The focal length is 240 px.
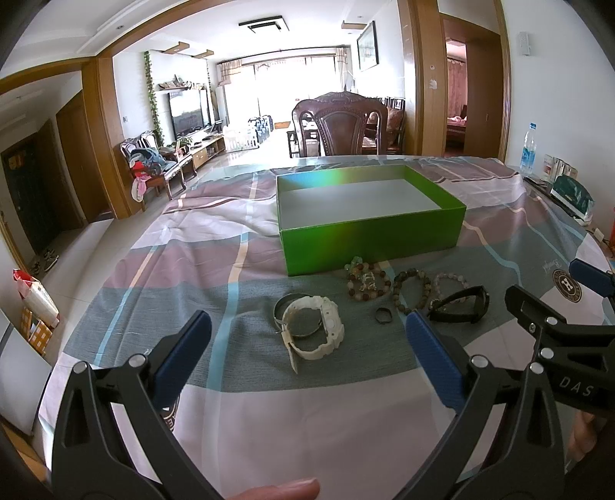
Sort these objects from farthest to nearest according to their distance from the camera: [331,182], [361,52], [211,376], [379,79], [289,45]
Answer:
1. [289,45]
2. [361,52]
3. [379,79]
4. [331,182]
5. [211,376]

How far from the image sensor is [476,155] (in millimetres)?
2511

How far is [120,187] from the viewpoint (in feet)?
7.571

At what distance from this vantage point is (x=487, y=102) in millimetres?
1939

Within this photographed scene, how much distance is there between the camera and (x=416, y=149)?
2.111 metres

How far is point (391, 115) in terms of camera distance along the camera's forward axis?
2.356m

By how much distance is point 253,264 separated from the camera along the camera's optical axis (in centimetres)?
34.4

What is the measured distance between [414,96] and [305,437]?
2.578 m

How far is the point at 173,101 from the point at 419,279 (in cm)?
468.6

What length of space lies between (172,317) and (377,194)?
1.436 feet

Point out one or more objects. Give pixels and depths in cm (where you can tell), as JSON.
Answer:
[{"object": "metal bangle", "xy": [283, 306]}, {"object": "striped tablecloth", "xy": [200, 265], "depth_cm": 34.9}]

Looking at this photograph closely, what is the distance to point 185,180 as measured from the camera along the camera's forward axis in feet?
10.636

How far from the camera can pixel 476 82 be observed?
6.537 ft

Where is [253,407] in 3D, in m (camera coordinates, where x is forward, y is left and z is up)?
(0.174, 0.050, -0.149)

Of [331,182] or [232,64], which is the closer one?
[331,182]

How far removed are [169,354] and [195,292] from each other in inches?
9.87

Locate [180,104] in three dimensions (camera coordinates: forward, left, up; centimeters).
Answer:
(340.6, 240.0, 262.5)

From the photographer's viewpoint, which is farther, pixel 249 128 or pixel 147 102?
pixel 249 128
